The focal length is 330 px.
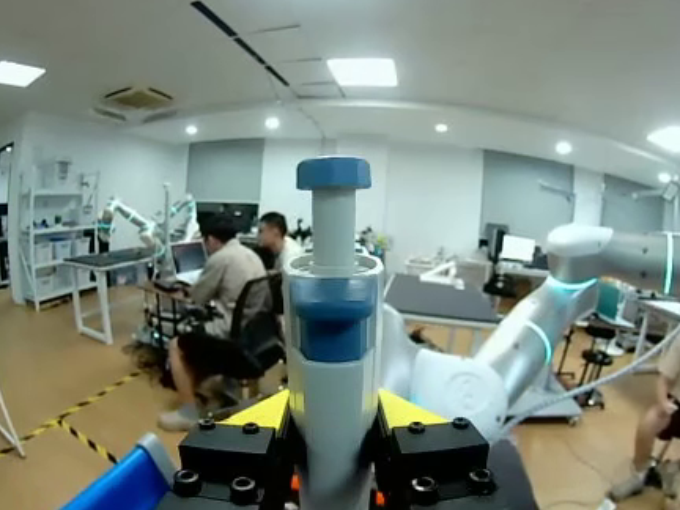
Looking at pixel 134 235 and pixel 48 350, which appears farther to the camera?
pixel 134 235

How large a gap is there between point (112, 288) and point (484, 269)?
5588 mm

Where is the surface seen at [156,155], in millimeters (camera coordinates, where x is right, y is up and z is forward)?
(-3243, 1815, 5134)

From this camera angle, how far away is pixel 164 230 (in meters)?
2.815

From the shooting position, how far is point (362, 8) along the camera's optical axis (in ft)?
5.772

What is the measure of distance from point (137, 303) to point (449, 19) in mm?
4388

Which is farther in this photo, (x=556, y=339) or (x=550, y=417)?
(x=550, y=417)

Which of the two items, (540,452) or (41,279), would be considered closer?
(540,452)

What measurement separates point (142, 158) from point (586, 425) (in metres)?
6.654

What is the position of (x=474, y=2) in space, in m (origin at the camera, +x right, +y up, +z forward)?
(0.825, 1.541, 1.478)

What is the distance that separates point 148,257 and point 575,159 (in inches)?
238.68

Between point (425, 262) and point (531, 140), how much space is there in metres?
2.399

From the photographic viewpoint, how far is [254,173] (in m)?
5.620

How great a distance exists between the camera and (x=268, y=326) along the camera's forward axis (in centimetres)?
174.9

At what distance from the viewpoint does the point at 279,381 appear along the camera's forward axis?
7.592 ft

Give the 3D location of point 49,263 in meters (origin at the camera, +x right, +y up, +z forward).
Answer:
(-3.584, -0.065, 2.981)

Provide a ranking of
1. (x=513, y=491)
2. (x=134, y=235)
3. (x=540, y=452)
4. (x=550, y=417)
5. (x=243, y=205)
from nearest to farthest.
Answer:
1. (x=513, y=491)
2. (x=540, y=452)
3. (x=550, y=417)
4. (x=134, y=235)
5. (x=243, y=205)

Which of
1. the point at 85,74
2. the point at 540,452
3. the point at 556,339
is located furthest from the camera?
the point at 85,74

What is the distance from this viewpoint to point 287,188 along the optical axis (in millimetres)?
5534

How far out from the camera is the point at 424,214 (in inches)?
204.13

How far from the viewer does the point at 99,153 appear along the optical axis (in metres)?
3.935

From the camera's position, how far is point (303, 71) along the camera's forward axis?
291.3cm

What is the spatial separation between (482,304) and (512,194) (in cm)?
374.2
